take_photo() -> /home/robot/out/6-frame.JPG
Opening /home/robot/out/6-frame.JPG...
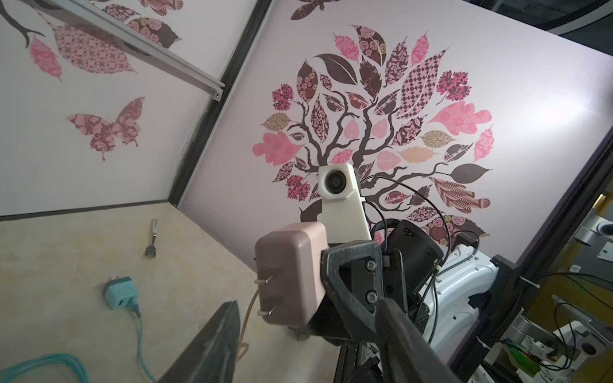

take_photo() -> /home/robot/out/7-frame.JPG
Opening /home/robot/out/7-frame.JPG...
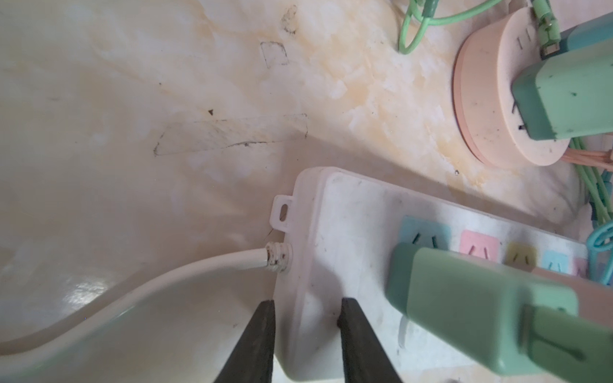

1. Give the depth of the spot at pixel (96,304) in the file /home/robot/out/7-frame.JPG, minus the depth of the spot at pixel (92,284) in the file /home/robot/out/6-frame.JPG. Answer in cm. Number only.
-37.9
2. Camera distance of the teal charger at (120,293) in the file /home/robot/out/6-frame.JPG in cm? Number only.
45.5
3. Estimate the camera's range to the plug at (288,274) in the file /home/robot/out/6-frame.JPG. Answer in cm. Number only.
11.7
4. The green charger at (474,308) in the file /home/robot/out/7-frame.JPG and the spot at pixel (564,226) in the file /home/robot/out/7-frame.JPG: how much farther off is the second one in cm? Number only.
16.2
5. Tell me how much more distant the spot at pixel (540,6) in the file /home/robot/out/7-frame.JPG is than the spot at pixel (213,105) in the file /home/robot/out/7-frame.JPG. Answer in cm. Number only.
4.4
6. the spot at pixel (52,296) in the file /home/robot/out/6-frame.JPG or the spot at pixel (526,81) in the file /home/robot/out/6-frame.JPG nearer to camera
spot at pixel (52,296) in the file /home/robot/out/6-frame.JPG
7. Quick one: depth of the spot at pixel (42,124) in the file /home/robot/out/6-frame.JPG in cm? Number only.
50.2
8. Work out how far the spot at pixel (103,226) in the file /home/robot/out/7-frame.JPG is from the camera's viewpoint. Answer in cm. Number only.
9.2
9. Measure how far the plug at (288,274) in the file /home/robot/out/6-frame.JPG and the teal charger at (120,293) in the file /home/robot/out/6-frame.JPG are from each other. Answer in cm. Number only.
49.2
